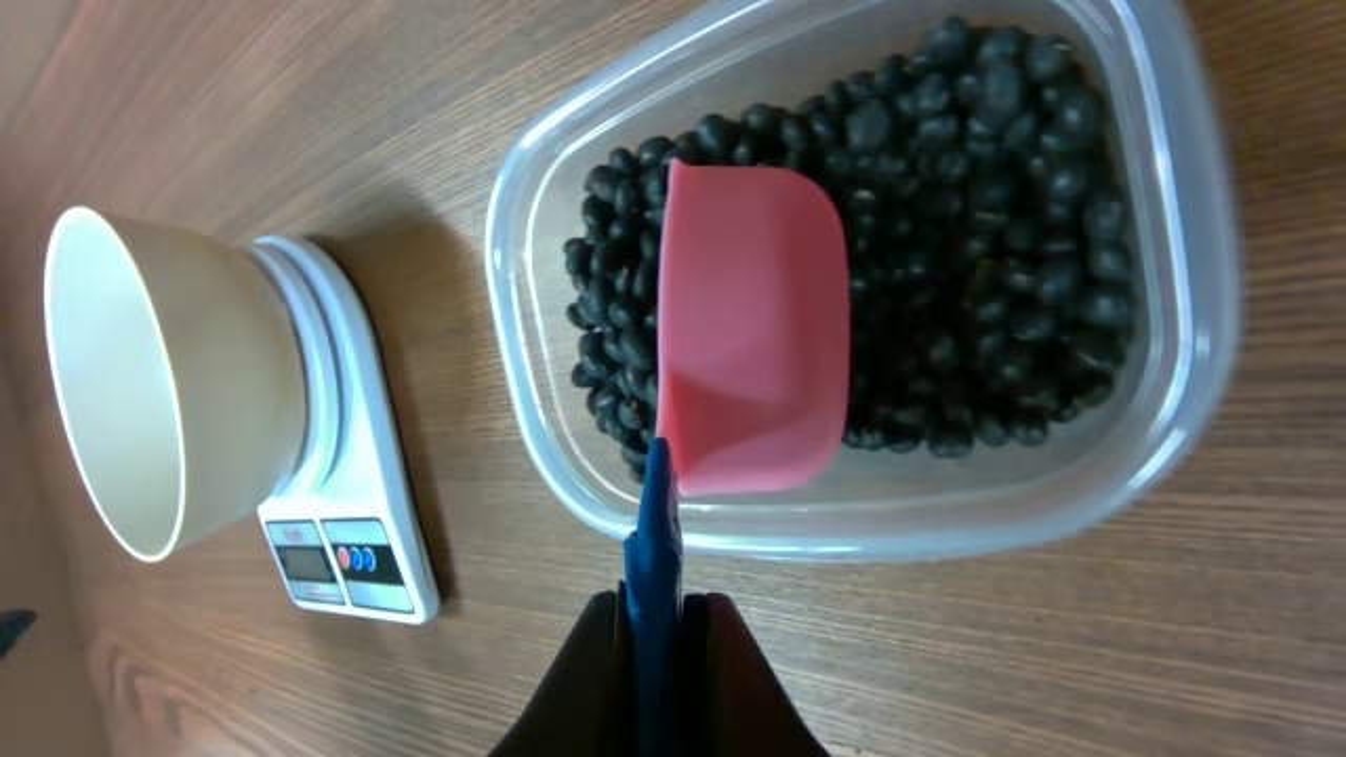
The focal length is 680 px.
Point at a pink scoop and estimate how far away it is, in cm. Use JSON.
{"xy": [753, 280], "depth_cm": 13.3}
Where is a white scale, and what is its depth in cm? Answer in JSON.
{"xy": [339, 516], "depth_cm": 37.2}
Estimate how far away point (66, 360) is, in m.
0.364
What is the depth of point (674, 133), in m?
0.177
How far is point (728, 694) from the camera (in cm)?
6.6
